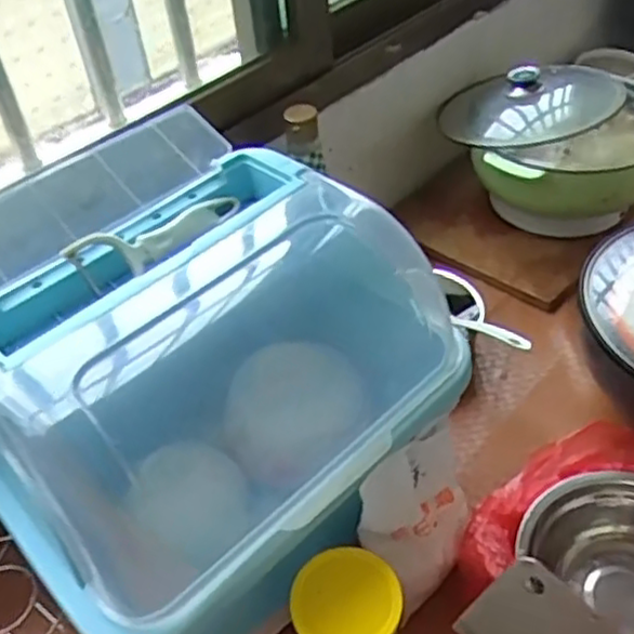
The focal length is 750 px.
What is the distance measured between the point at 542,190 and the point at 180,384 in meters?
0.45

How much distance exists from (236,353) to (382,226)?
22.3cm

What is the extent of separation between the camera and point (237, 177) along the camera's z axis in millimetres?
654

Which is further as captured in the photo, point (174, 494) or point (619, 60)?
point (619, 60)

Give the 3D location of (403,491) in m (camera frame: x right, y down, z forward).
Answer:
(0.067, 0.135, 0.587)

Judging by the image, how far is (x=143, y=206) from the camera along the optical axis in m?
0.61

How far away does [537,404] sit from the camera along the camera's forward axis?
0.79m

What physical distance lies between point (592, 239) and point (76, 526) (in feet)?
2.23

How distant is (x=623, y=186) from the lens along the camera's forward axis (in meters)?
0.85

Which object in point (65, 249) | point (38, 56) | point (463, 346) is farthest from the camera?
point (38, 56)

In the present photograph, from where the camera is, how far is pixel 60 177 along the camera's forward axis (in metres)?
0.59

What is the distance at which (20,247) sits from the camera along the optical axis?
0.57 metres

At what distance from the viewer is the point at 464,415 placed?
764mm

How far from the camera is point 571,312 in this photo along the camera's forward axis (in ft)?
2.76

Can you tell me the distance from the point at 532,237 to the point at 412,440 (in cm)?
45.7

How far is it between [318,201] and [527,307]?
36.5 cm

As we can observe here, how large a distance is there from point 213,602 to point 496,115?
674 millimetres

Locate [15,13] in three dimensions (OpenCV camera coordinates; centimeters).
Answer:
(-43.9, -44.2, 107.2)

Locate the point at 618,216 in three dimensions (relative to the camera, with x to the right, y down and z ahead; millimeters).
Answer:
(374, -125, 931)

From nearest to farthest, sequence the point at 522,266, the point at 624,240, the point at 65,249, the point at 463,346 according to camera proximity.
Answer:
the point at 65,249
the point at 463,346
the point at 624,240
the point at 522,266

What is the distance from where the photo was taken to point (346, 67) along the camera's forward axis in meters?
0.99

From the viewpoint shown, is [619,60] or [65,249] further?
[619,60]

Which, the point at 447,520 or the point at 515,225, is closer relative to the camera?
the point at 447,520
